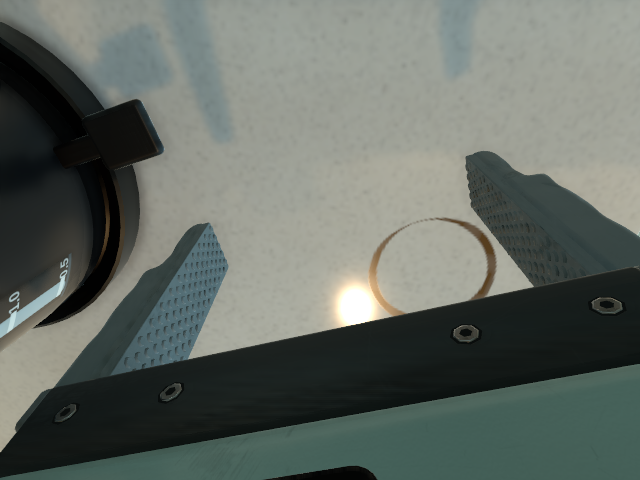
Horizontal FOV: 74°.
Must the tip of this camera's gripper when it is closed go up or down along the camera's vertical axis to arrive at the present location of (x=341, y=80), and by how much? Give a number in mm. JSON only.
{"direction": "up", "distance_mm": 71}

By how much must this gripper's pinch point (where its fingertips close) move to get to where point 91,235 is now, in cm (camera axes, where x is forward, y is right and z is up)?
(3.8, -12.8, -0.8)

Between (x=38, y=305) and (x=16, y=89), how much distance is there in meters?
0.099

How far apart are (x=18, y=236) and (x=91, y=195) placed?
50 millimetres

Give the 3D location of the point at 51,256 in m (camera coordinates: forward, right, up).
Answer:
(0.193, -0.122, -0.007)

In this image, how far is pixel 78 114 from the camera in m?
0.206

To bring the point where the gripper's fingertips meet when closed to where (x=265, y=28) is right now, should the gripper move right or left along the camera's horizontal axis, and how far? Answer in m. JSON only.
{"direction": "left", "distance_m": 0.035}

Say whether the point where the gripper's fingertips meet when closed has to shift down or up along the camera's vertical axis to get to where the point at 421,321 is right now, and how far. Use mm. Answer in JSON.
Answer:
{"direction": "down", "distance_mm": 25}

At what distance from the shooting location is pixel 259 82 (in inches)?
8.62

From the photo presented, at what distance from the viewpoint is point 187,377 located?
0.250 feet

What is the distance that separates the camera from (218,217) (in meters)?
0.253

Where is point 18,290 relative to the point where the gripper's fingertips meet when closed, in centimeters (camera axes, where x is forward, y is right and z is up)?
(-0.8, -13.3, -3.2)

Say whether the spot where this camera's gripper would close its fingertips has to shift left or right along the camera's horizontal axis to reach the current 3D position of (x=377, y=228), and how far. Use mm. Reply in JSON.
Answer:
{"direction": "right", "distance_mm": 26}

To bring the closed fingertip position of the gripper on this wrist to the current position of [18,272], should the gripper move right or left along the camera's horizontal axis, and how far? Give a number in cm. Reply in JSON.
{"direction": "left", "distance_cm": 13.2}

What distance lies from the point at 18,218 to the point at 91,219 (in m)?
0.047

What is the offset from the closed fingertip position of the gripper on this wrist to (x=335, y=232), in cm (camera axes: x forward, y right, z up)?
(7.0, 0.1, -0.6)

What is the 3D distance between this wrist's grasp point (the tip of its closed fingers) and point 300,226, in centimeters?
7.2

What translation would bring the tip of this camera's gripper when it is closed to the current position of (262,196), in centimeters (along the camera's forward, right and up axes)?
(6.1, -4.1, 1.4)

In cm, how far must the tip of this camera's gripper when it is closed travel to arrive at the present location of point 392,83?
8.1

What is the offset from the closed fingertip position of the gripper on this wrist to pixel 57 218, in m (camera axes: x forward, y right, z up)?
(0.008, -0.127, -0.001)
